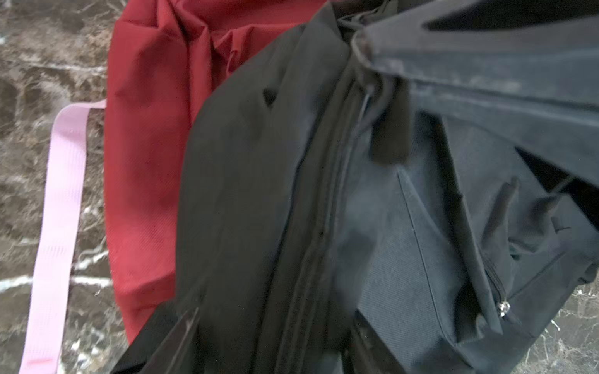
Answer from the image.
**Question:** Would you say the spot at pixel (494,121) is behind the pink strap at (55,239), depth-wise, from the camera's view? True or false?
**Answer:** false

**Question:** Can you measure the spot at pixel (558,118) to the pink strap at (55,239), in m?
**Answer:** approx. 0.310 m

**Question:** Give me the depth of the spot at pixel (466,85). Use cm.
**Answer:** approx. 7.0 cm

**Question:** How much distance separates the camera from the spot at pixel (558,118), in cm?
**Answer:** approx. 6.8 cm

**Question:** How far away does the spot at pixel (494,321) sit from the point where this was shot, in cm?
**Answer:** approx. 21.3 cm

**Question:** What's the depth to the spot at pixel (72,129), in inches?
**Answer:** approx. 8.2 in

